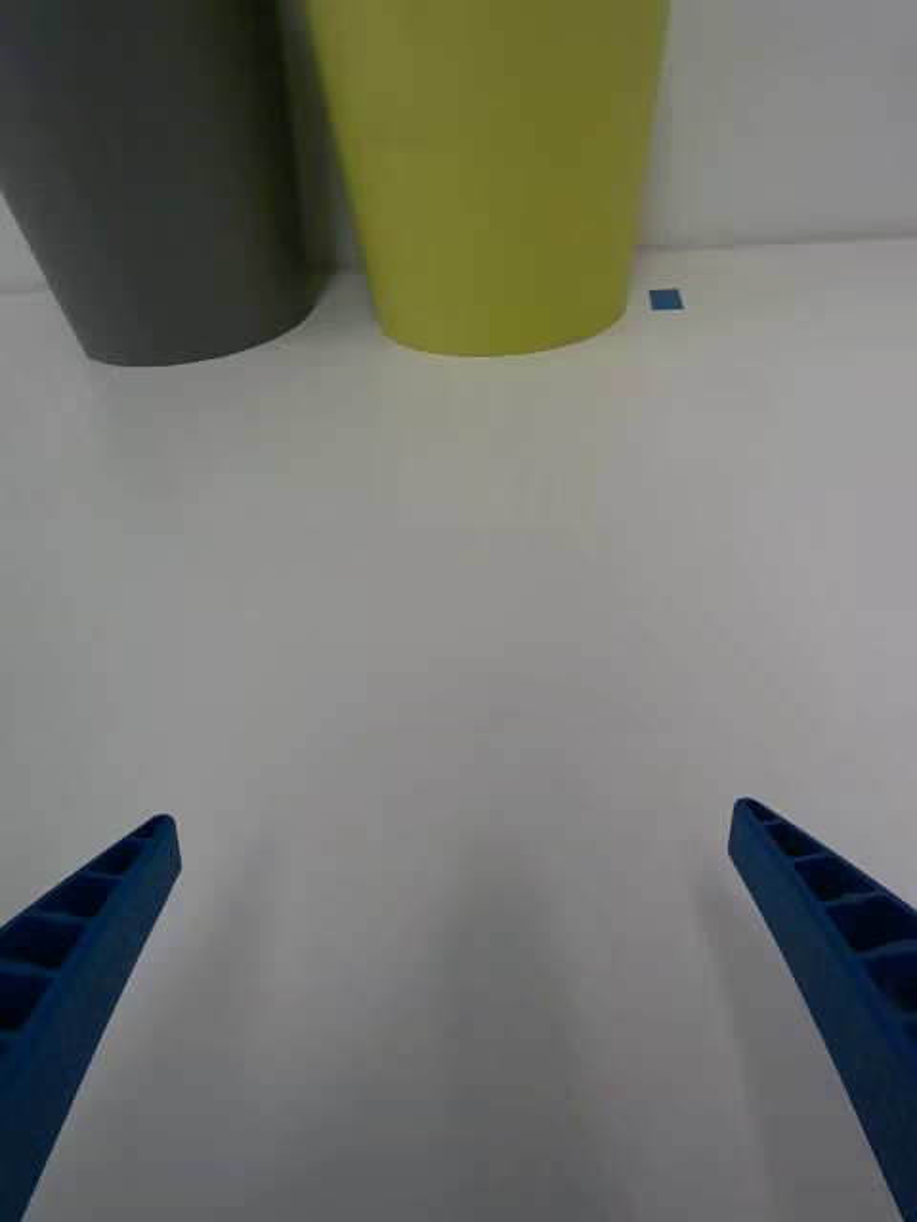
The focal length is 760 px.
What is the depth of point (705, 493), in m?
0.302
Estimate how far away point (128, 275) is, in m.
0.418
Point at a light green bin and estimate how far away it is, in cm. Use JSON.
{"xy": [497, 170], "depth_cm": 35.6}
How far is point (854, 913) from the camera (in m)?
0.111
